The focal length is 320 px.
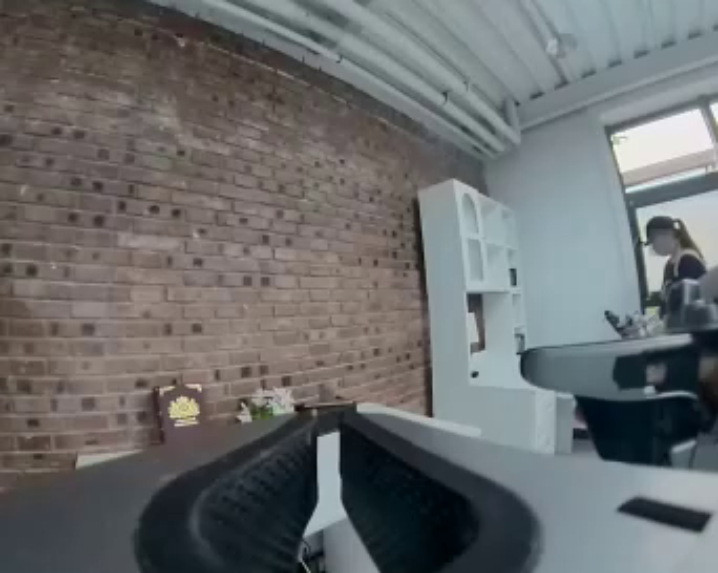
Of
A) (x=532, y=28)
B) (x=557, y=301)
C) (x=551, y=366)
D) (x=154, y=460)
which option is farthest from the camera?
(x=557, y=301)

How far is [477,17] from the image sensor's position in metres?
1.60

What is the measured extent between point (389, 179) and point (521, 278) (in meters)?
1.44

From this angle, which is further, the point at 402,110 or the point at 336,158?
the point at 402,110

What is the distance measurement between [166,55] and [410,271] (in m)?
1.69

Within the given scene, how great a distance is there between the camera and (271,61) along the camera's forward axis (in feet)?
4.41

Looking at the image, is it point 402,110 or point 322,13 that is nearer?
point 322,13

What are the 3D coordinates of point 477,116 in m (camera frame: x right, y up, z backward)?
(0.998, 1.362, -2.305)

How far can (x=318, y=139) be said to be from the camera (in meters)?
1.50

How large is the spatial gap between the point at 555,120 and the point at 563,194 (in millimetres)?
682

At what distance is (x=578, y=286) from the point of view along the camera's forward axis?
2.26m

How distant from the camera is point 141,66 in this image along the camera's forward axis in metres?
0.90

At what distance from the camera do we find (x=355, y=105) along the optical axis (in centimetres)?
173.8

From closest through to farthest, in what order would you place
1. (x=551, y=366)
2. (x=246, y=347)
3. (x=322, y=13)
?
1. (x=551, y=366)
2. (x=246, y=347)
3. (x=322, y=13)

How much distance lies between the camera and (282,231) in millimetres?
1317

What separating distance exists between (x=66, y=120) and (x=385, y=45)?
1723 mm

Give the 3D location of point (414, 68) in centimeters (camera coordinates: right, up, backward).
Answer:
(39.3, 140.7, -177.0)

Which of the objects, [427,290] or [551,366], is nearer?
[551,366]

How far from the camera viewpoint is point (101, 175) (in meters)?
0.82

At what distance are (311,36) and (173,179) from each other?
1.10 metres

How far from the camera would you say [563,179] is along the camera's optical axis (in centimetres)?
233.6

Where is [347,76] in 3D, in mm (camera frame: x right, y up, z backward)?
(-48, 1277, -1677)

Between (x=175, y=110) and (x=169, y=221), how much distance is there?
471 mm
